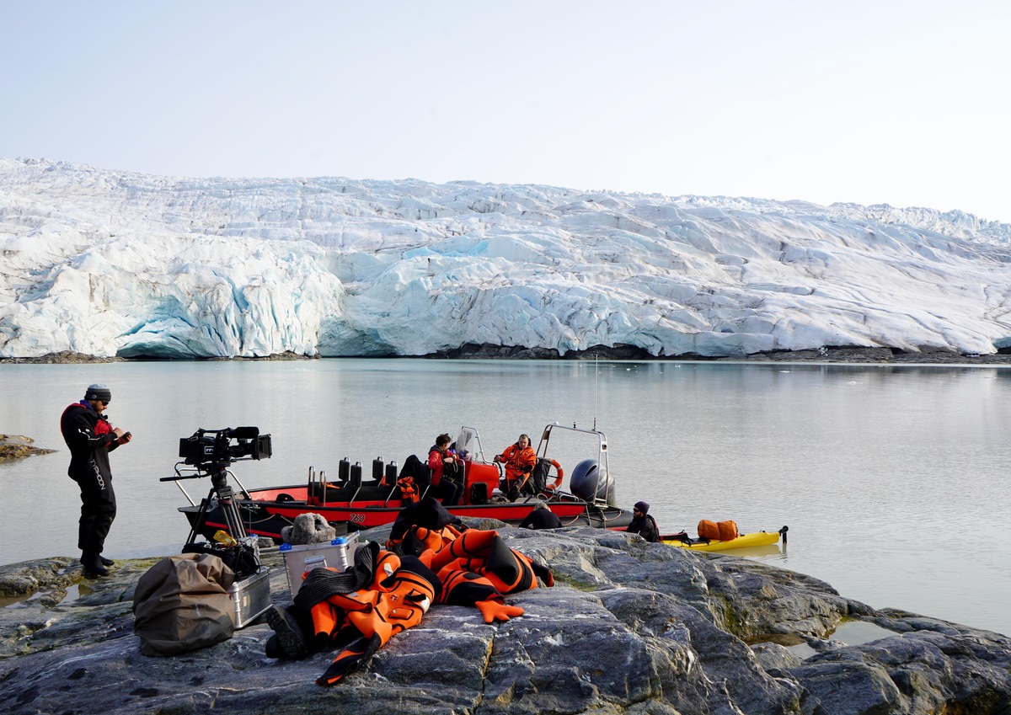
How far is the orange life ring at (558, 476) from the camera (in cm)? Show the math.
Edge pixels: (555, 459), (552, 489)
Real span ≈ 36.0 cm
Span in the image = √((555 − 552)² + (489 − 459)²) = 30 px
Focal length ≈ 790 px
Distance from the camera = focal length × real span ÷ span in the image = 790 × 36.0 ÷ 30 = 948.0 cm
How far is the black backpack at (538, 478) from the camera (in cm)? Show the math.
Edge pixels: (547, 459), (531, 494)
Real span ≈ 44.3 cm
Span in the image = √((547 − 531)² + (494 − 459)²) = 38 px
Distance from the camera = focal length × real span ÷ span in the image = 790 × 44.3 ÷ 38 = 921.0 cm
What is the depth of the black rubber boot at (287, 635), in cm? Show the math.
Edge pixels: (278, 606), (297, 659)
Real span ≈ 23.3 cm
Span in the image = √((297 − 278)² + (659 − 606)²) = 56 px
Distance from the camera = focal length × real span ÷ span in the image = 790 × 23.3 ÷ 56 = 328.7 cm
